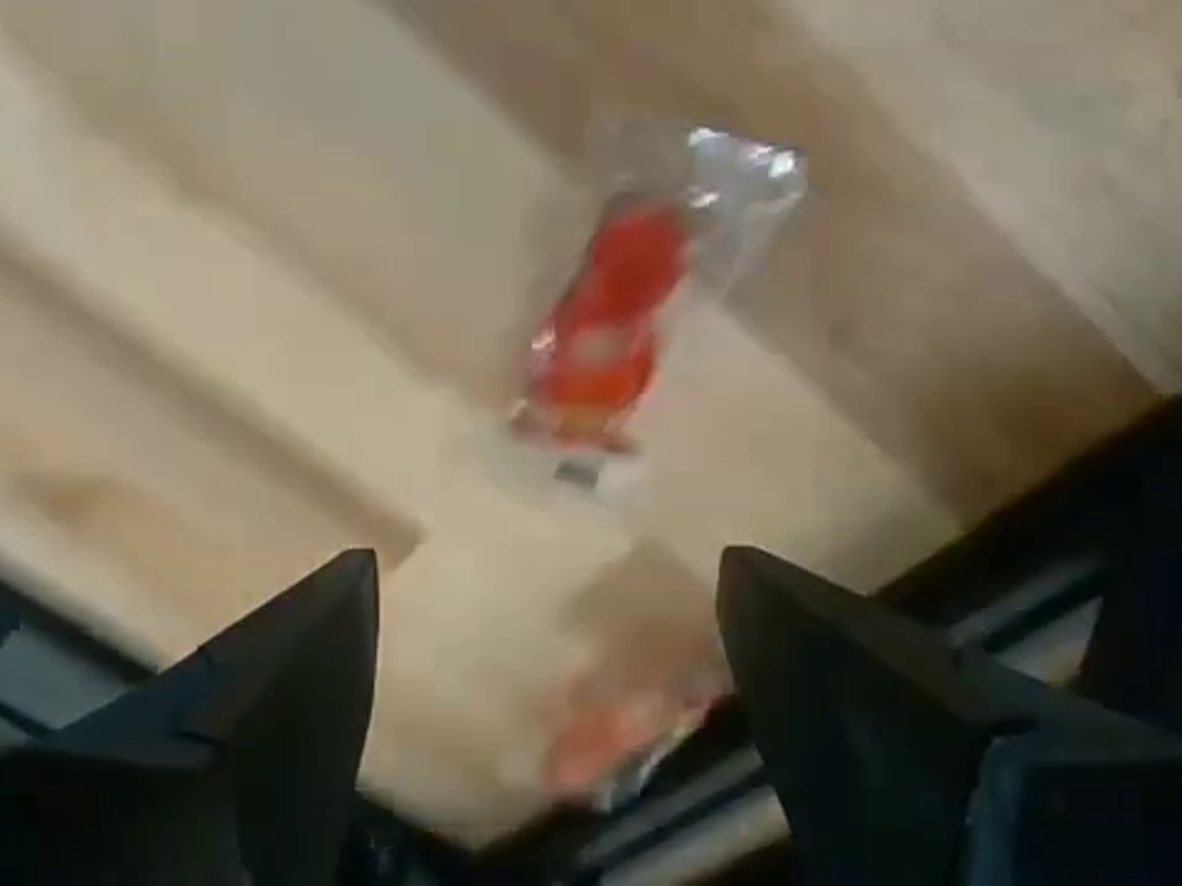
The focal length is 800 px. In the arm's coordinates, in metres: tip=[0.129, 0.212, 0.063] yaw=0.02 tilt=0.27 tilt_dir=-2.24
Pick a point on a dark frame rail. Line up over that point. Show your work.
Dark frame rail: at (1138, 614)
Going straight down, the gripper lands at: (597, 356)
Gap right in the image ≈ 0.103 m
Gap up in the image ≈ -0.028 m
Image right, in the arm's axes = (cos(yaw), sin(yaw)) = (cos(0.02), sin(0.02)) = (1.000, 0.020)
Image up, in the arm's axes = (-sin(yaw), cos(yaw)) = (-0.020, 1.000)
Move = gap right × image right + gap up × image up = 0.103 × (1.000, 0.020) + (-0.028) × (-0.020, 1.000) = (0.104, -0.026) m
New position = tip + move = (0.129, 0.212) + (0.104, -0.026) = (0.233, 0.186) m
Length of the move = √(0.104² + (-0.026)²) = 0.107 m
Lined up already (within 0.02 m)? 0.107 ≥ 0.02, so no
